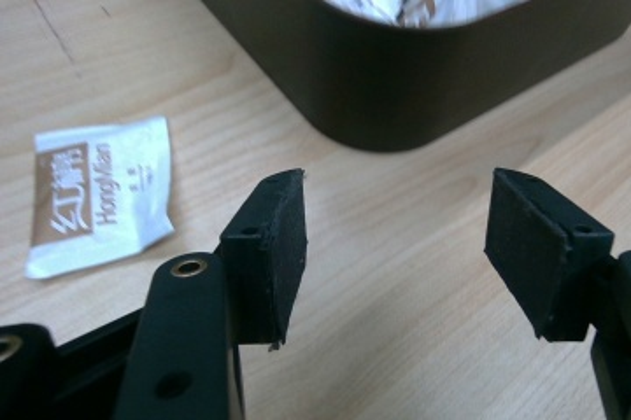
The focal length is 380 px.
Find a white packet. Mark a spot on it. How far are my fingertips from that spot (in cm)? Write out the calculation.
Where the fingertips would meet: at (388, 193), depth: about 10.8 cm
White packet: at (102, 163), depth: about 15.2 cm
Ahead = object depth - fingertip depth = 15.2 - 10.8 = 4.4 cm
Right of the fingertips: about -11.3 cm
Down from the fingertips: about -1.4 cm
Straight-line distance = sqrt(ahead^2 + right^2 + down^2) = sqrt(4.4^2 + (-11.3)^2 + (-1.4)^2) = 12.2 cm
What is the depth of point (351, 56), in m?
0.134
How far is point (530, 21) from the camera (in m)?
0.153
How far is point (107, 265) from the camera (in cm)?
13.3
